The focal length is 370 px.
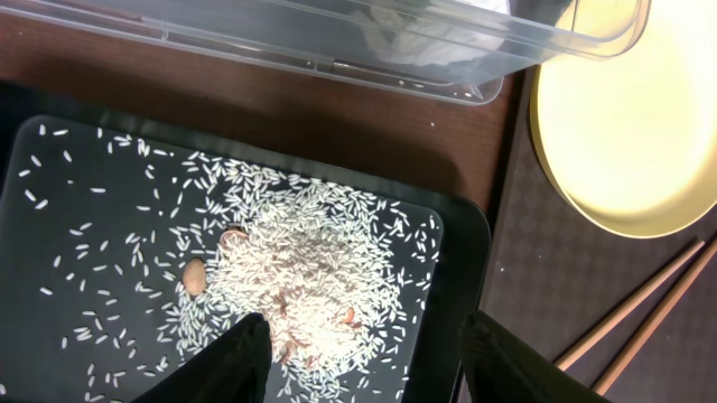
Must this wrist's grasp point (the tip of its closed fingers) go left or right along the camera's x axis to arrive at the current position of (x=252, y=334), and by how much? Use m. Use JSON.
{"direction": "left", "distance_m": 0.026}

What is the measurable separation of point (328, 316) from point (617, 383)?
0.24 metres

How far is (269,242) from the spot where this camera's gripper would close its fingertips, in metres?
0.13

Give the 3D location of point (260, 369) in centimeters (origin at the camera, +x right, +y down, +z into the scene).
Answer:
(-2.7, 4.5, 9.7)

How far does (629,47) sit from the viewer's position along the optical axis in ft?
0.47

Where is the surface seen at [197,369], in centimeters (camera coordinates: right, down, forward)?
(-3.0, 3.1, 6.6)

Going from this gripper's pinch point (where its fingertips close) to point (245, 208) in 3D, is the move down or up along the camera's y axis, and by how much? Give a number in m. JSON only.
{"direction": "up", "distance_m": 0.030}

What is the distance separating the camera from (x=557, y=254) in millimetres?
263

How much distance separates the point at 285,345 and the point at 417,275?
0.09 meters

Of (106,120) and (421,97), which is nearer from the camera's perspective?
(106,120)

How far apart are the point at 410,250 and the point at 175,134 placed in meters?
0.15

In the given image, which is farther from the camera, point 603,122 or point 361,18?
point 603,122

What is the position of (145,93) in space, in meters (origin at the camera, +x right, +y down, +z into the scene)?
(-0.118, -0.059, 0.197)

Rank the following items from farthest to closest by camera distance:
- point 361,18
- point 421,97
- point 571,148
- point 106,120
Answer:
point 571,148 > point 421,97 > point 106,120 > point 361,18

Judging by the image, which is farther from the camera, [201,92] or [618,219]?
[618,219]

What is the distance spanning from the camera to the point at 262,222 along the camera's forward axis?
0.702 ft

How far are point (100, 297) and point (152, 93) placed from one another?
4.56 inches

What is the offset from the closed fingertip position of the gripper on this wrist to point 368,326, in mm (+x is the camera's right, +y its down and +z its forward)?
(5, 46, 138)

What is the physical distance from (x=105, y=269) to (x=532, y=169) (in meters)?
0.27

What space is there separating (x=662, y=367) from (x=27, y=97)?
0.46 meters

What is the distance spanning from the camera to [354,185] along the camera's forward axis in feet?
0.74

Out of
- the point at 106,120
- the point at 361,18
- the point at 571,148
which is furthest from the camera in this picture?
the point at 571,148

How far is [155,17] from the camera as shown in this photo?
18.8 cm

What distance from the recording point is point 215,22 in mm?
185

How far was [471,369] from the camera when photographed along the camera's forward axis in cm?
8.1

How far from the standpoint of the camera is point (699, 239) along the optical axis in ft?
0.96

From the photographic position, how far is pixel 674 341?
293 millimetres
